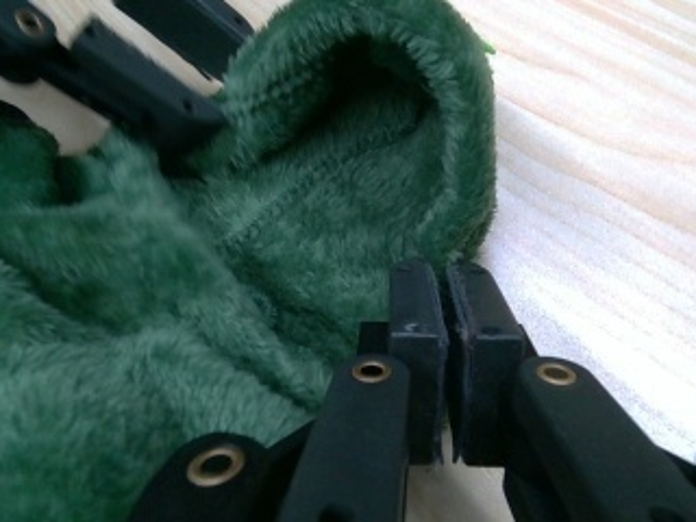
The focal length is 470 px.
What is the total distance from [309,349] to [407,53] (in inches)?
2.78

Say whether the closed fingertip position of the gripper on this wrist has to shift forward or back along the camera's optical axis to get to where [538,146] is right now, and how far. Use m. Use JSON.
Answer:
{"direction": "forward", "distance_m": 0.033}

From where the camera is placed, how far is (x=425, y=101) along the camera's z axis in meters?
0.129

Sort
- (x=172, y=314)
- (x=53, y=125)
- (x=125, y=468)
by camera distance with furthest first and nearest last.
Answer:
(x=53, y=125) > (x=172, y=314) > (x=125, y=468)

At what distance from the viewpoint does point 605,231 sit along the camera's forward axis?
5.01 inches

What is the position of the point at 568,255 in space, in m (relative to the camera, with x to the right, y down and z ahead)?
(0.062, -0.002, 0.127)

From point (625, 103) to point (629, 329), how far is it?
76 millimetres

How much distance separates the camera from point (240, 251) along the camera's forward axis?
0.431 ft

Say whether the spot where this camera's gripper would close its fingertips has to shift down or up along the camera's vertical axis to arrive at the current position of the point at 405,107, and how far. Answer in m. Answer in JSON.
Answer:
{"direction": "up", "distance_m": 0.050}

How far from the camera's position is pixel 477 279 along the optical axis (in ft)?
0.289

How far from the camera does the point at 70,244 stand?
11.2 centimetres

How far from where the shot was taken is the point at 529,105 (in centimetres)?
15.1

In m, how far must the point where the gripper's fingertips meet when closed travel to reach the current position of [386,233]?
0.019

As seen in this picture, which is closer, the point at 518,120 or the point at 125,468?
the point at 125,468

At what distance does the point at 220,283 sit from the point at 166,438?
0.038m

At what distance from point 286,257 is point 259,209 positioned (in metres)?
0.018

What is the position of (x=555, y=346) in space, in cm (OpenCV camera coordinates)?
(5.3, 2.2, 11.7)

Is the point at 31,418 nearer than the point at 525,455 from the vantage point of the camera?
No

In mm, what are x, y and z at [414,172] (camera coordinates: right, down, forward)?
(18, -24, 125)

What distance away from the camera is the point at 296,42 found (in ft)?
0.377

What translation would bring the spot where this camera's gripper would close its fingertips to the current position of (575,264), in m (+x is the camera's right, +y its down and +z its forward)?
(0.044, -0.006, 0.014)

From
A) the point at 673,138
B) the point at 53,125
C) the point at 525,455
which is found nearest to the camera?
the point at 525,455

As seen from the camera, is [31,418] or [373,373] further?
[31,418]

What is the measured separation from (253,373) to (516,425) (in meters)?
0.056

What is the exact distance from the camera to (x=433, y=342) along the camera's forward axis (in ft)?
0.233

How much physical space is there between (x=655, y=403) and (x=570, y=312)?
0.029 metres

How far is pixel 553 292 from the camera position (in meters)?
0.123
